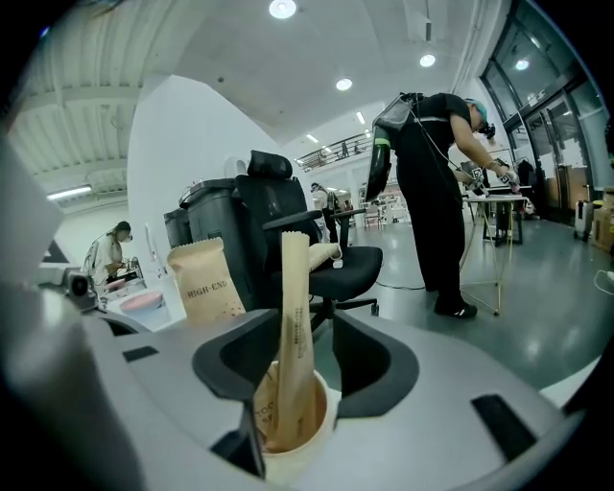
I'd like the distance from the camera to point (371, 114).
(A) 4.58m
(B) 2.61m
(A) 4.58m
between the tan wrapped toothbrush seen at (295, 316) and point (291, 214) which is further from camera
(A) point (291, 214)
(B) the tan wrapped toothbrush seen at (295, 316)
(A) point (291, 214)
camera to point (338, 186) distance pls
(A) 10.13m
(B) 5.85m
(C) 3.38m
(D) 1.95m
(B) 5.85m
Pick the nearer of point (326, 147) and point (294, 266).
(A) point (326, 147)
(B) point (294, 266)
(B) point (294, 266)
